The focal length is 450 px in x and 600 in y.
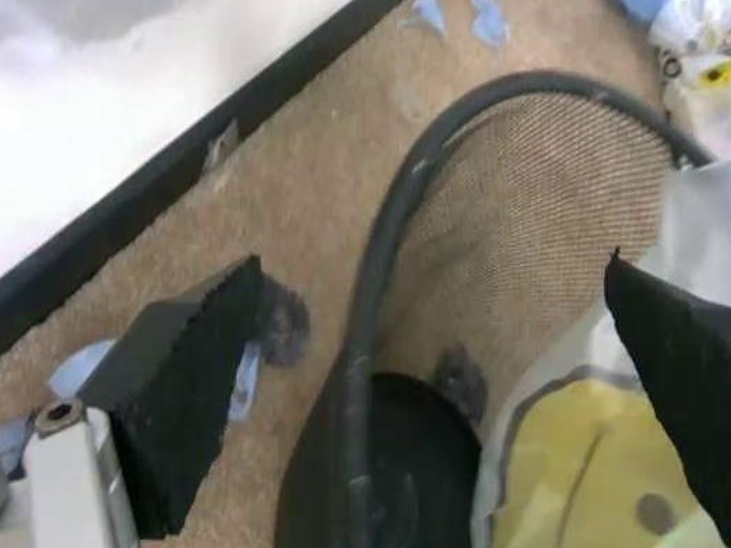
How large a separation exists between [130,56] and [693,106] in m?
0.76

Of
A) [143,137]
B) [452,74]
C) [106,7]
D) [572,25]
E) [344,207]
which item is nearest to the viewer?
[106,7]

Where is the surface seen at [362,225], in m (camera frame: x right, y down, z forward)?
(-0.002, -0.036, 0.454)

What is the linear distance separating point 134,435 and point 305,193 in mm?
375

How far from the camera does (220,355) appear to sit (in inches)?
4.13

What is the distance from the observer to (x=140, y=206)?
1.165 feet

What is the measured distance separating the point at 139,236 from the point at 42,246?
0.07 metres

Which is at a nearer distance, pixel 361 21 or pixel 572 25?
pixel 361 21

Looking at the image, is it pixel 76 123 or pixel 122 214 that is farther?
pixel 122 214

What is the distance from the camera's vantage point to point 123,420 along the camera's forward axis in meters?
0.08

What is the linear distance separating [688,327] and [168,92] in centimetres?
32.6

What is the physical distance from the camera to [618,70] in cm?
70.3

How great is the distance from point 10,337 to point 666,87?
84.9 centimetres

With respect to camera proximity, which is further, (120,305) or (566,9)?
(566,9)

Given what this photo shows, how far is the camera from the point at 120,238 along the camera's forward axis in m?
0.36

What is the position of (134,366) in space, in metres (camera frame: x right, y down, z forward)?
(-0.041, 0.013, 0.085)

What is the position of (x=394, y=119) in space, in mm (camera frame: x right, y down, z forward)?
(34, -130, 512)

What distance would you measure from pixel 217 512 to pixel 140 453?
282 millimetres

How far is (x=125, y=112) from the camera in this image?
0.30 meters

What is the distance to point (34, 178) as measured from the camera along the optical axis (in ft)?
0.89

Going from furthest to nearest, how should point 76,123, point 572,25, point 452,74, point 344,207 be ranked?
point 572,25 → point 452,74 → point 344,207 → point 76,123

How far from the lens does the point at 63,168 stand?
0.28m

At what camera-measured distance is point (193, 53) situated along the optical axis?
0.32m
